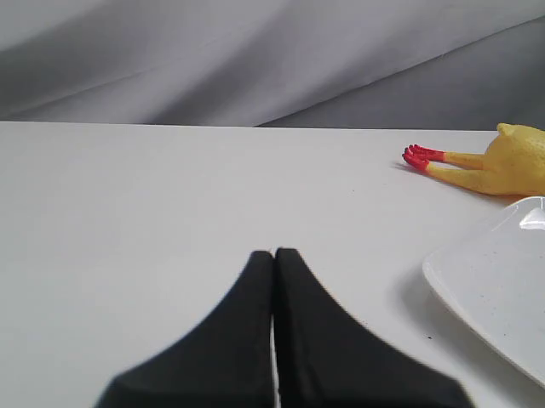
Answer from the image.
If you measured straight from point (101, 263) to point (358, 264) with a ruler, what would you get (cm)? I'd say 17.2 centimetres.
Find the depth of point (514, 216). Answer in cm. Point (514, 216) sits about 34.0 centimetres away.
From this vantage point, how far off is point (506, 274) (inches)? It's 11.3 inches away.
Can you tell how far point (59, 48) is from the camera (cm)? 46.1 centimetres or so.
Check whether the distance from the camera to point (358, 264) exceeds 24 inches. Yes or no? No.
